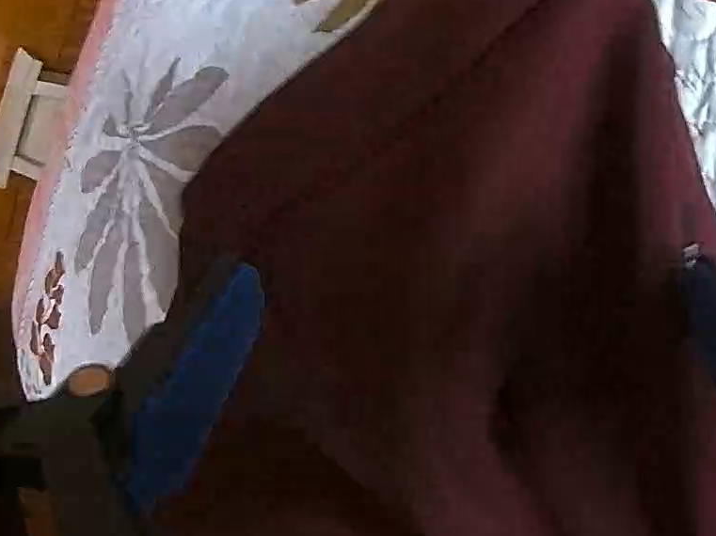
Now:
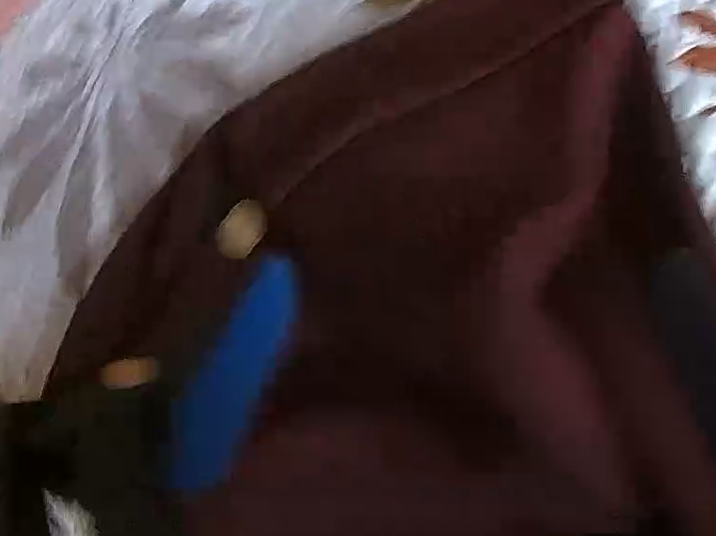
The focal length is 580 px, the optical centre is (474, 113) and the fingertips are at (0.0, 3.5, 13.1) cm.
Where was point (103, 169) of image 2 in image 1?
[145, 262]
